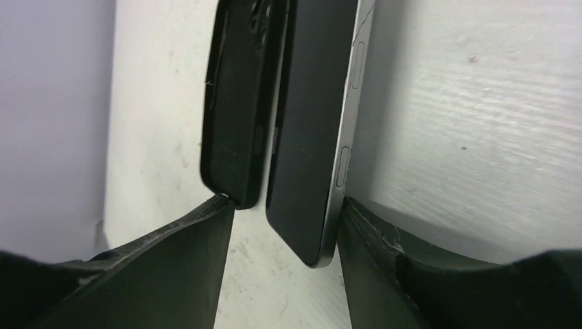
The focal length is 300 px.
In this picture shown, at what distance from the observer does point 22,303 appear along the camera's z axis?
37 mm

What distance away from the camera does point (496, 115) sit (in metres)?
0.10

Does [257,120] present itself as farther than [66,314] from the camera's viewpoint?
Yes

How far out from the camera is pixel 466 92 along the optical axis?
0.354 feet

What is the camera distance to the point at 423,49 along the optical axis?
11.9 centimetres

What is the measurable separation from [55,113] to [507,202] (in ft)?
2.26

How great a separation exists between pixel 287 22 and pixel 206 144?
12.4 centimetres

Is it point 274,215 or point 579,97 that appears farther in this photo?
point 274,215

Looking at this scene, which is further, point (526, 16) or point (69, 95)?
point (69, 95)

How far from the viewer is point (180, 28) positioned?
0.30m

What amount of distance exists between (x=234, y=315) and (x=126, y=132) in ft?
1.22

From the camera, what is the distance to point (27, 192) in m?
0.57

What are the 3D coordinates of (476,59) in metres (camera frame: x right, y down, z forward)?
(0.067, -0.038, 0.105)

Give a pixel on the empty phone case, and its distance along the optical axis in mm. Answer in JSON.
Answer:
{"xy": [237, 103], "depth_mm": 215}

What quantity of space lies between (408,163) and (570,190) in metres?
0.05

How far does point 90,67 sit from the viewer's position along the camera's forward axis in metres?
0.55

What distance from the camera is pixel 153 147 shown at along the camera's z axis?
14.92 inches

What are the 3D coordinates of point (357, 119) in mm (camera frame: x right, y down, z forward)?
(33, -22, 144)
